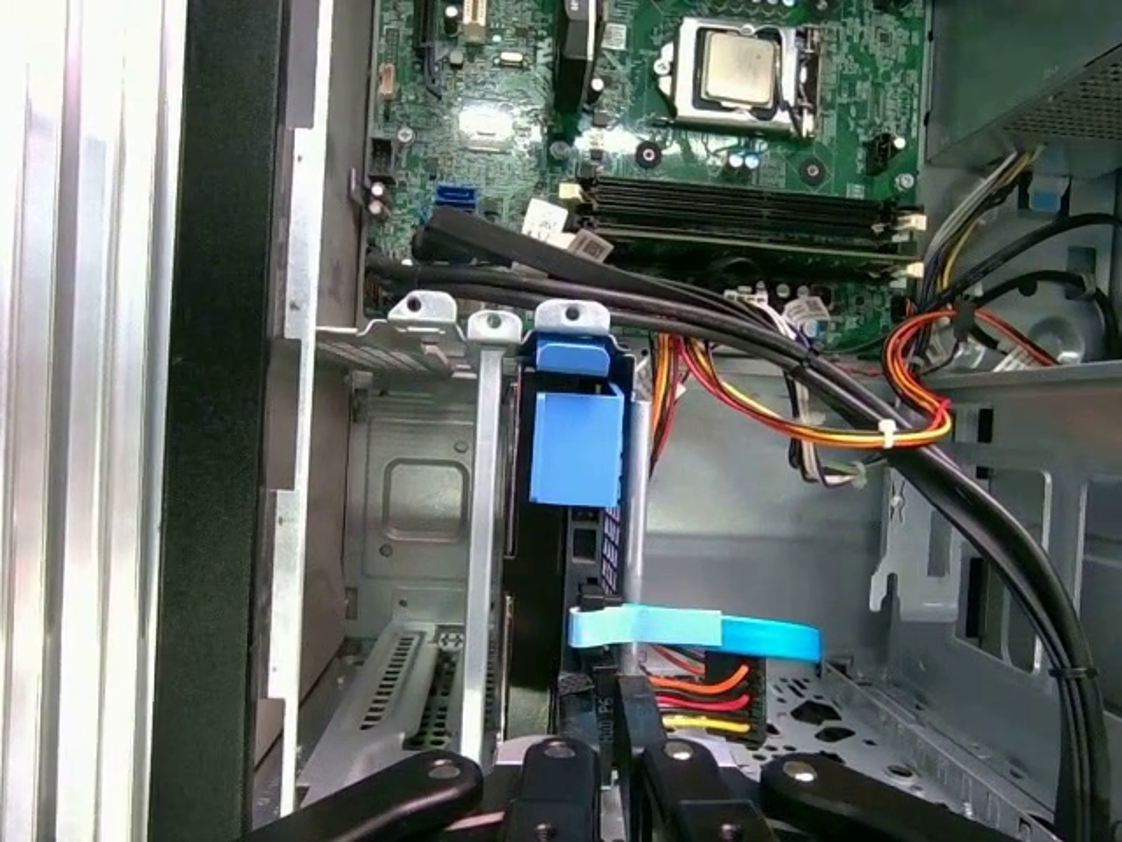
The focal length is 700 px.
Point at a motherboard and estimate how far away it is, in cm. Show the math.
Location: (730, 139)
Edge pixels: (369, 163), (916, 174)
Span in pixels = sqrt((916 - 369)^2 + (174 - 163)^2) = 547 px
True span: about 24.2 cm
Distance from the camera = focal length * true span / span in pixels = 700 * 24.2 / 547 = 31.0 cm
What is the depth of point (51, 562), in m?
0.301
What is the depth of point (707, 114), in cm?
30.0
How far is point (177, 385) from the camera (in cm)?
13.7
